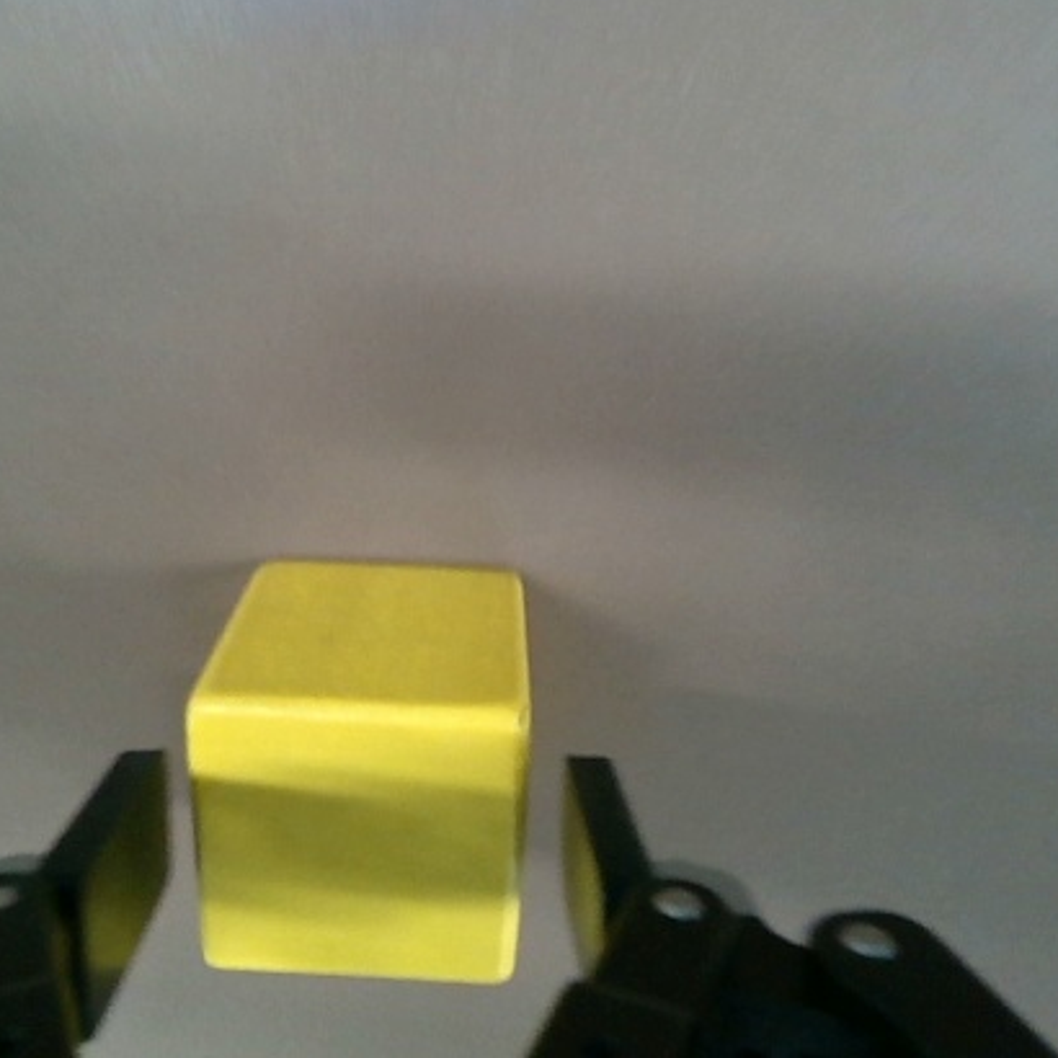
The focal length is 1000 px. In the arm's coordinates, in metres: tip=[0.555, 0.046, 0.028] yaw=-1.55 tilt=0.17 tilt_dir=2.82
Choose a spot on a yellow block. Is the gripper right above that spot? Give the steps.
Yellow block: at (359, 770)
Going straight down, the gripper lands at: (371, 806)
Error right in the picture ≈ 0.000 m
Error up in the picture ≈ 0.018 m
Picture right, in the arm's axes = (cos(yaw), sin(yaw)) = (cos(-1.55), sin(-1.55)) = (0.021, -1.000)
Picture up, in the arm's axes = (-sin(yaw), cos(yaw)) = (1.000, 0.021)
Move = error right × picture right + error up × picture up = 0.000 × (0.021, -1.000) + 0.018 × (1.000, 0.021) = (0.018, 0.000) m
Goal = tip + move = (0.555, 0.046) + (0.018, 0.000) = (0.573, 0.046) m
Length of the move = √(0.018² + 0.000²) = 0.018 m
Lined up (within 0.02 m)? 0.018 < 0.02, so yes
